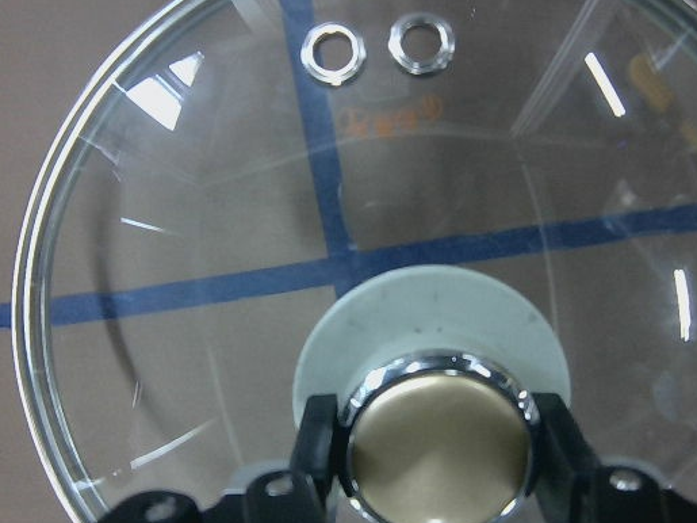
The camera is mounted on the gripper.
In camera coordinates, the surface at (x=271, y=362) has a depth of 24.6 cm.
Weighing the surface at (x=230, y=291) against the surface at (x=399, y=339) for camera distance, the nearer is the surface at (x=399, y=339).
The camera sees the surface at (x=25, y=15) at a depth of 22.3 cm.
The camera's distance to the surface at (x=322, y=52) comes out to 21.7 cm.
